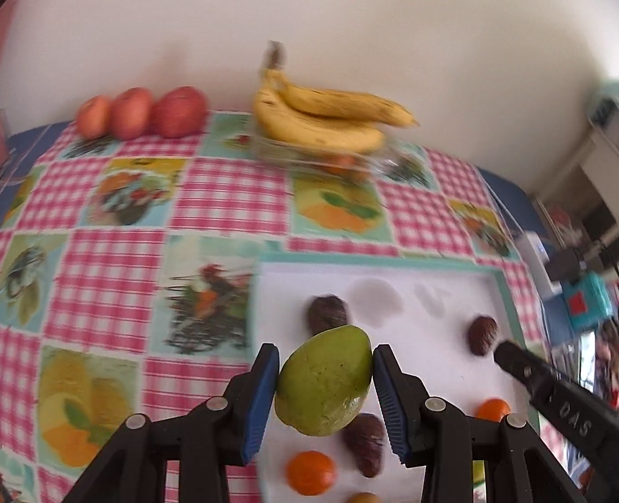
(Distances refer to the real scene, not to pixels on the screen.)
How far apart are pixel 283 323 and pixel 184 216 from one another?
0.149 metres

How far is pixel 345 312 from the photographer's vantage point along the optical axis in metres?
0.217

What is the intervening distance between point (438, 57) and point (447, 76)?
0.039 m

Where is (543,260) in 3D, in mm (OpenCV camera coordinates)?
(385, 5, 345)

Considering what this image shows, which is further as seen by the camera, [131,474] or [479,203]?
[479,203]

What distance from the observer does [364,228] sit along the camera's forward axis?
30.6cm

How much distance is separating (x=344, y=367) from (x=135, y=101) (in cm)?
40.7

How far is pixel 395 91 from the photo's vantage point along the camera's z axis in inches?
15.38

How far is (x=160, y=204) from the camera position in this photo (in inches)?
10.61

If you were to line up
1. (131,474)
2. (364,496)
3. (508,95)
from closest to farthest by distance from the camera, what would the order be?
(131,474) → (364,496) → (508,95)

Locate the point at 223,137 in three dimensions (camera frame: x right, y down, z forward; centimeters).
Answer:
(-12.2, -16.3, 36.1)

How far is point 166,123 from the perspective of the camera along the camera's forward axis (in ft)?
1.021

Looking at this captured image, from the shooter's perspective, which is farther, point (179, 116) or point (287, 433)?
point (179, 116)

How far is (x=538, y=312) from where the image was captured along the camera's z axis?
0.310 meters

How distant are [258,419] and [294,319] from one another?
0.157 m

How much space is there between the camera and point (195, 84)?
358 mm

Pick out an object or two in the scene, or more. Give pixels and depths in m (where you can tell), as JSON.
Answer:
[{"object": "orange", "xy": [310, 473], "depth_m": 0.143}, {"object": "clear dish", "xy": [363, 161]}, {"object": "white tray", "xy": [468, 270], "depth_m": 0.290}, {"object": "checked tablecloth", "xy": [103, 266], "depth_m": 0.220}, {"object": "green fruit", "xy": [324, 380], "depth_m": 0.100}]

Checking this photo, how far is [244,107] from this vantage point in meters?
0.404
